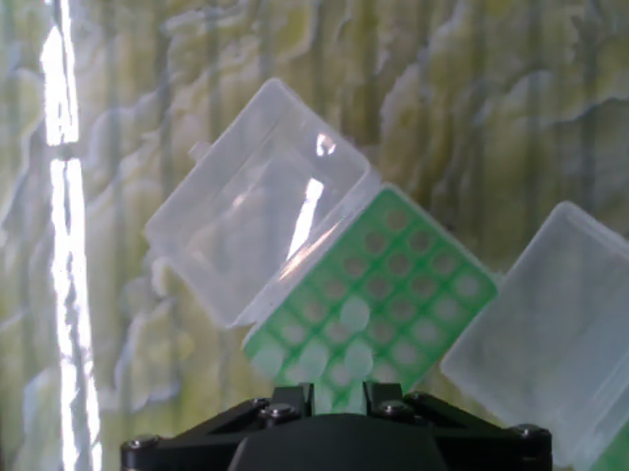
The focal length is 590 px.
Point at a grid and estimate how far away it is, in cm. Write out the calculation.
Pixel: (374, 315)
Opposite edges: (315, 267), (428, 368)
Span in pixels = sqrt((428 - 315)^2 + (368 - 267)^2) = 152 px
Real span ≈ 8.3 cm
Distance from the camera = focal length * real span / span in pixels = 590 * 8.3 / 152 = 32.2 cm
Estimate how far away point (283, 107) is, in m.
0.45
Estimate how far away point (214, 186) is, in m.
0.46
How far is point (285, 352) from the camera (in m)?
0.32
